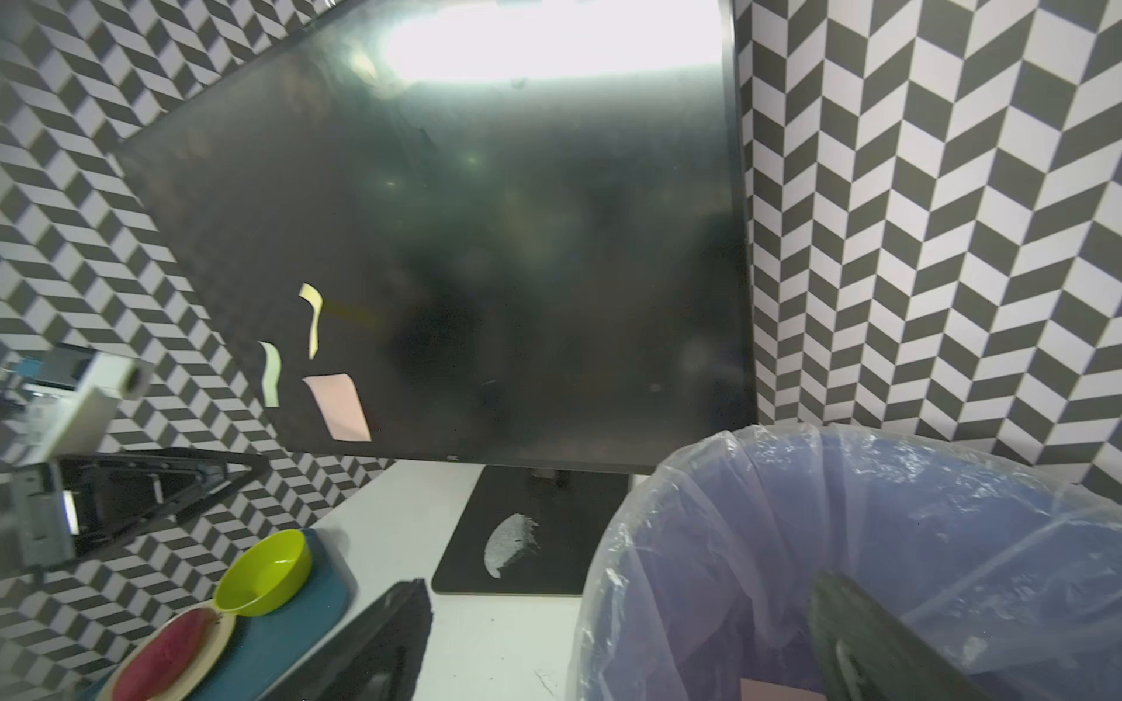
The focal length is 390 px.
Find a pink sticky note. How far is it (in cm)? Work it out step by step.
Location: (333, 388)
Edge pixels: (325, 375), (358, 441)
Span in the image = sqrt((358 - 325)^2 + (441 - 375)^2) = 74 px
Physical span: about 7.8 cm
Depth = focal length * physical span / span in the image = 390 * 7.8 / 74 = 41.1 cm
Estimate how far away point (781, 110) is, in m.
0.30
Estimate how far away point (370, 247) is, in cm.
32.6
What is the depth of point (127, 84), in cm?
45.2
